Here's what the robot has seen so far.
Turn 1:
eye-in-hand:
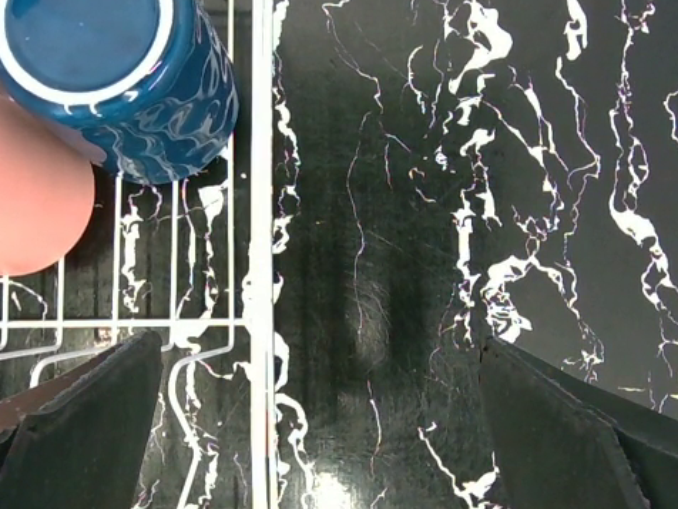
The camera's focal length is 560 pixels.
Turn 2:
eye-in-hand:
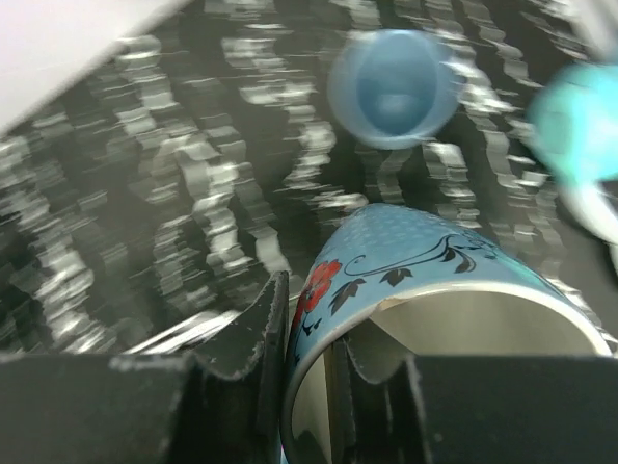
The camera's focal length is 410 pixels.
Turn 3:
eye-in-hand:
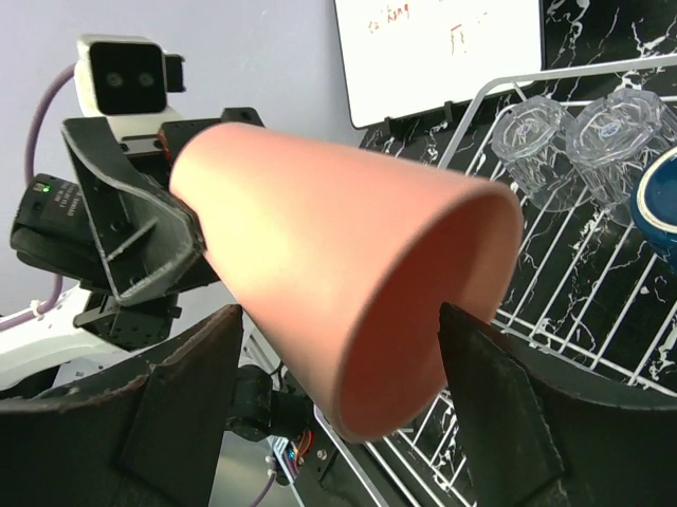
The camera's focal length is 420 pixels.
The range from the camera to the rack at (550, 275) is 42cm.
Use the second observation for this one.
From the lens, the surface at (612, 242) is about 33cm away.
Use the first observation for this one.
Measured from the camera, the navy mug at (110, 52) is 21cm away.
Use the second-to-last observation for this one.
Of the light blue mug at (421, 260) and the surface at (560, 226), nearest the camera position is the light blue mug at (421, 260).
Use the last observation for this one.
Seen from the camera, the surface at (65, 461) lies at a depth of 6cm.
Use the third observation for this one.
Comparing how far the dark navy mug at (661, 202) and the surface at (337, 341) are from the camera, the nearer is the surface at (337, 341).
